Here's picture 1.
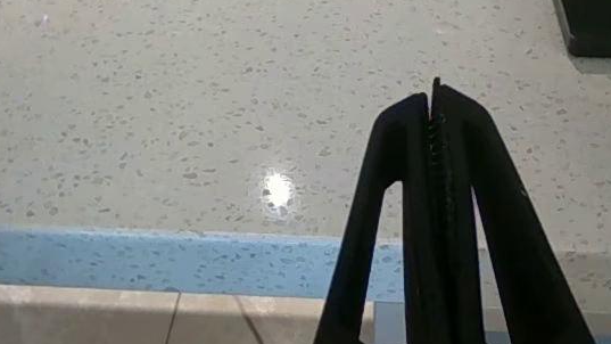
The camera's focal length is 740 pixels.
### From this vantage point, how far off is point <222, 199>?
12.3 inches.

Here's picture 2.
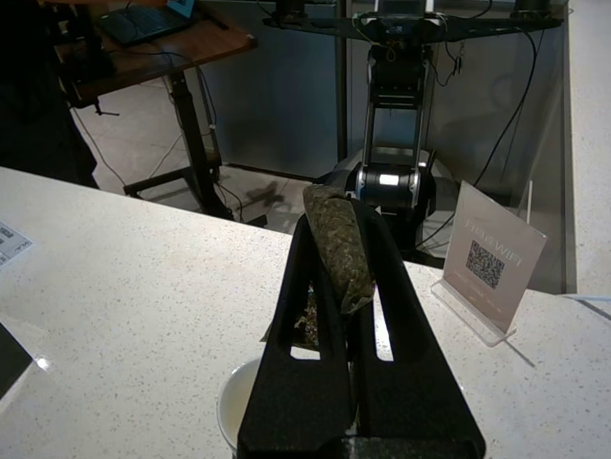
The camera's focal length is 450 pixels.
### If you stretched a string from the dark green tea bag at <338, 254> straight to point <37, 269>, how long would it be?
25.5 inches.

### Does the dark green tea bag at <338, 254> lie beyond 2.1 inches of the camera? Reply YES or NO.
YES.

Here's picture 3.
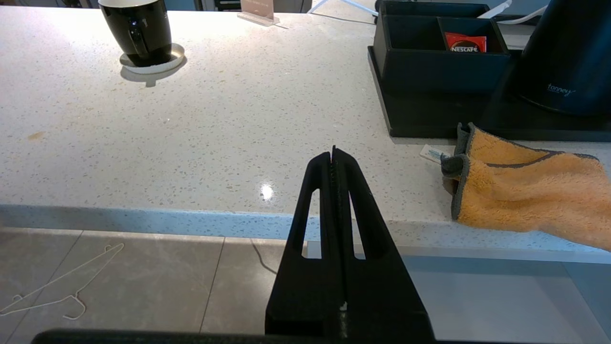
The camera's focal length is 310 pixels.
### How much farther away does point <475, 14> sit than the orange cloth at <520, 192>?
7.8 inches.

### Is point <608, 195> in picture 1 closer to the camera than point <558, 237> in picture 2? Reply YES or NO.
YES.

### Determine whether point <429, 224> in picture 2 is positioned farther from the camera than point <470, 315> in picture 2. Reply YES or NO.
YES.

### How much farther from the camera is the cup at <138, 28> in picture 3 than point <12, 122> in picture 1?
3.9 inches.

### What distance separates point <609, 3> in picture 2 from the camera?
45.2 inches.

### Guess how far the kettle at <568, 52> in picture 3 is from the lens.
14.8 inches.

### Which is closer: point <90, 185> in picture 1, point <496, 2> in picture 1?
Point <90, 185> in picture 1.

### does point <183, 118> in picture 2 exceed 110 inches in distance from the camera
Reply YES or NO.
NO.

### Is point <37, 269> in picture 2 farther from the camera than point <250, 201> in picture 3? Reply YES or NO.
YES.

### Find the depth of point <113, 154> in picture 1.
13.1 inches.

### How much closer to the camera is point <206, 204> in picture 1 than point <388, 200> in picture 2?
38.6 inches.

